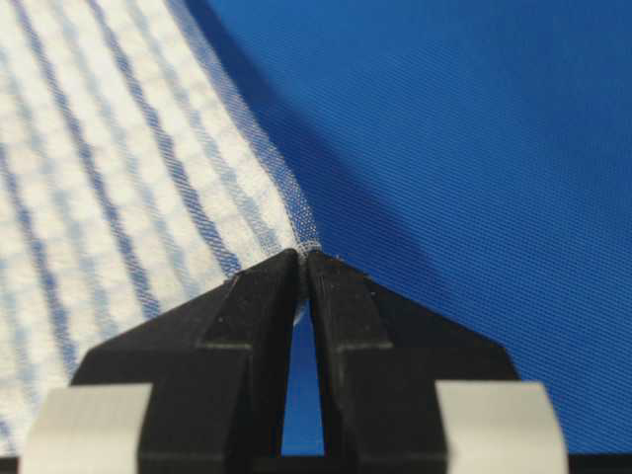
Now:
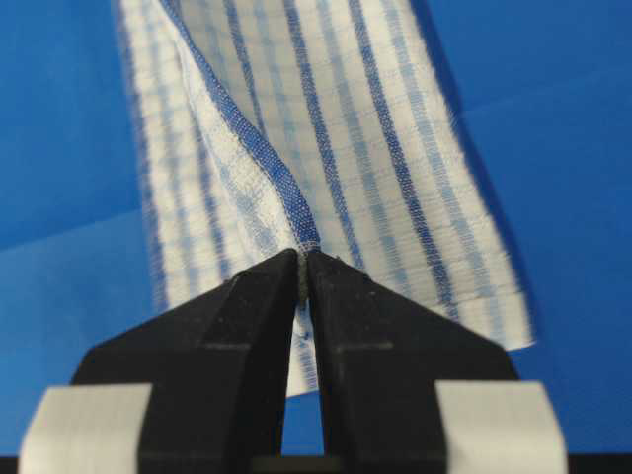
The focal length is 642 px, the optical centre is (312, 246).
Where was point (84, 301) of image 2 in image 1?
out of view
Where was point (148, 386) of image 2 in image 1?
on the gripper
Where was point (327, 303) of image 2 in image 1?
on the gripper
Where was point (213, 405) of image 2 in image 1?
on the gripper
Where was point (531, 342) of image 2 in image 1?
out of view
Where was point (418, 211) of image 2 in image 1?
out of view
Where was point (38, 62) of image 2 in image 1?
out of view
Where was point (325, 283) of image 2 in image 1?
on the gripper
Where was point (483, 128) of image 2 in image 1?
out of view
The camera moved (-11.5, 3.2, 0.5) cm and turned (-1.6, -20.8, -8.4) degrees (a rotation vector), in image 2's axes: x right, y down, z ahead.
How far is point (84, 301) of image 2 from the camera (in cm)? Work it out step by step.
In image 1: out of view, so can't triangulate
Depth by eye ≈ 26.5 cm
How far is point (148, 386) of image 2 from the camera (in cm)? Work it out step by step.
In image 1: it moves with the camera, so can't triangulate
Depth by eye ≈ 7.9 cm
